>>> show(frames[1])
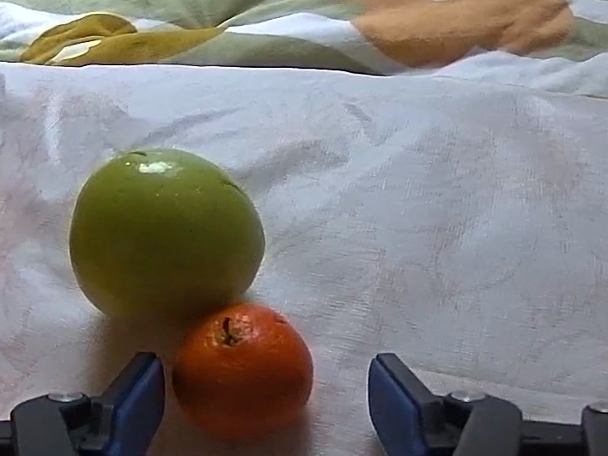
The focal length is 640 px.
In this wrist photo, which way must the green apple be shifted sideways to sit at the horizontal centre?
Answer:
right
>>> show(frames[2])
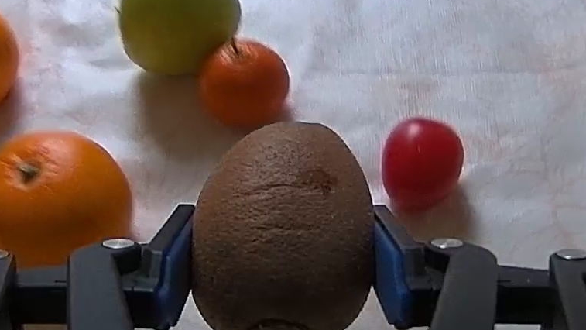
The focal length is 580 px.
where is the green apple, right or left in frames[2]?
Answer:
left
